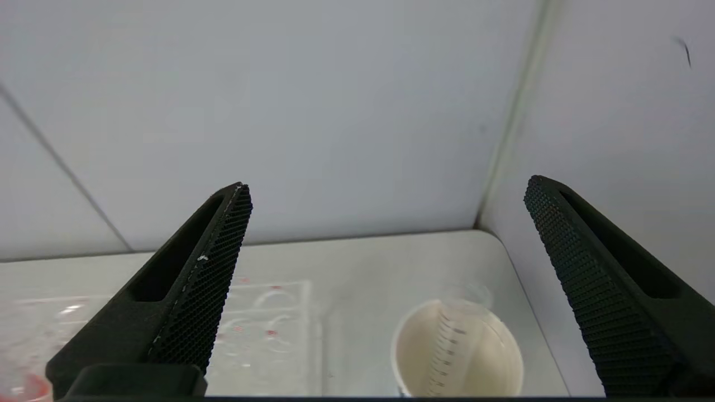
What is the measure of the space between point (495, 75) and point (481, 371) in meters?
0.227

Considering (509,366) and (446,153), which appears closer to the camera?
(509,366)

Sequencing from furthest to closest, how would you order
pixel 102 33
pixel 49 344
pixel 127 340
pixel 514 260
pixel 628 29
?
pixel 514 260, pixel 49 344, pixel 102 33, pixel 628 29, pixel 127 340

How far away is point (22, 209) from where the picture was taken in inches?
13.97

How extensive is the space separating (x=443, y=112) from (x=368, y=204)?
0.412 ft

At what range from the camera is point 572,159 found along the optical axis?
0.258m

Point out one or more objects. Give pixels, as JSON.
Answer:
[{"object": "empty clear test tube", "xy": [455, 340]}]

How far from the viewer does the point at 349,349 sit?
12.44 inches

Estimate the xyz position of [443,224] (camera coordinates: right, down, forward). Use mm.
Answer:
(98, 22, 426)

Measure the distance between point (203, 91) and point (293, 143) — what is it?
0.273 feet

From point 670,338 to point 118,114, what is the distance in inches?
13.80

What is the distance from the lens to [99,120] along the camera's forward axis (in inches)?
11.52

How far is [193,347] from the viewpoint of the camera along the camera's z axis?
0.084 metres

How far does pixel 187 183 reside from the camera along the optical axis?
0.350 meters

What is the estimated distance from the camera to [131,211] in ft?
1.208

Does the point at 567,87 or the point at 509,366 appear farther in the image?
the point at 567,87

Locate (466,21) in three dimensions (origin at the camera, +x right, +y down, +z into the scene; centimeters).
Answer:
(7.7, -13.5, 26.4)

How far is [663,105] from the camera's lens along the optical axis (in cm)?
18.3
